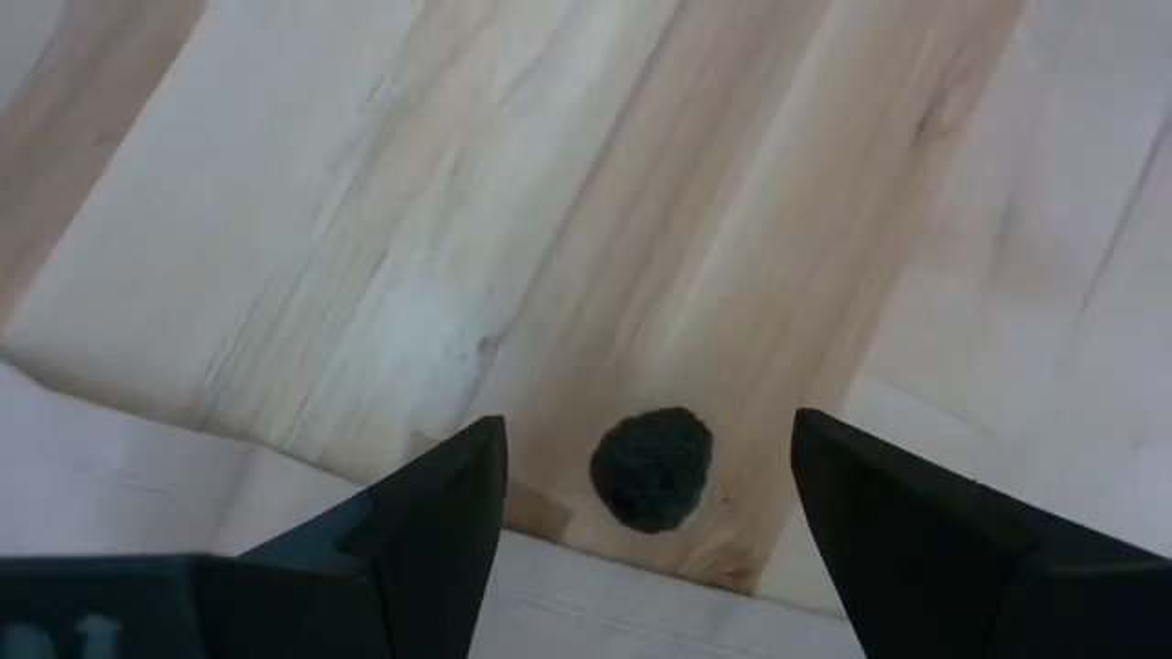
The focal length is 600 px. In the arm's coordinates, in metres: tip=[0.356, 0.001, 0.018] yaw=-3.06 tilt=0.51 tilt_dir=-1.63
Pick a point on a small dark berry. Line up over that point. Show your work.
Small dark berry: at (654, 469)
Where the gripper would land: (638, 437)
Offset right in the image ≈ 0.003 m
Offset up in the image ≈ -0.006 m
Image right, in the arm's axes = (cos(yaw), sin(yaw)) = (cos(-3.06), sin(-3.06)) = (-0.997, -0.082)
Image up, in the arm's axes = (-sin(yaw), cos(yaw)) = (0.082, -0.997)
Move = offset right × image right + offset up × image up = 0.003 × (-0.997, -0.082) + (-0.006) × (0.082, -0.997) = (-0.003, 0.006) m
New position = tip + move = (0.356, 0.001) + (-0.003, 0.006) = (0.353, 0.007) m
Distance to move = √((-0.003)² + 0.006²) = 0.007 m
Lined up before the move (within 0.02 m)? 0.007 < 0.02, so yes
